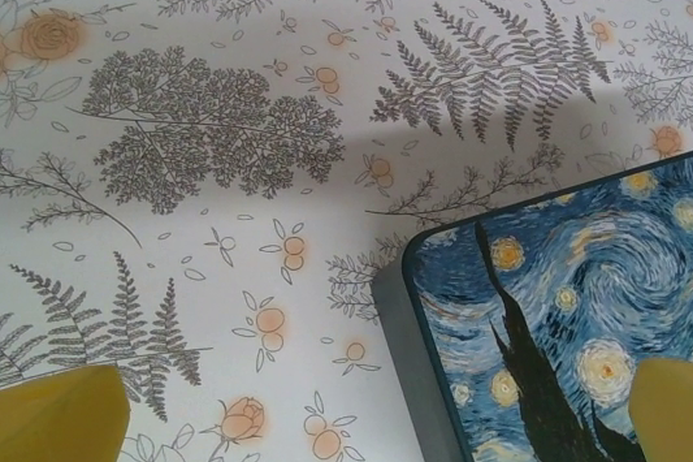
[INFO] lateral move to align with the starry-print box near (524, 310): 54 millimetres to the right.
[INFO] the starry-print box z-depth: 183 millimetres.
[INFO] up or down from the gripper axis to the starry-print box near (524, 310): Down.
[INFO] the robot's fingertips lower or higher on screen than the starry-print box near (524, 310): Lower.
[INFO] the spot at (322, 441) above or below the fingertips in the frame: Below.
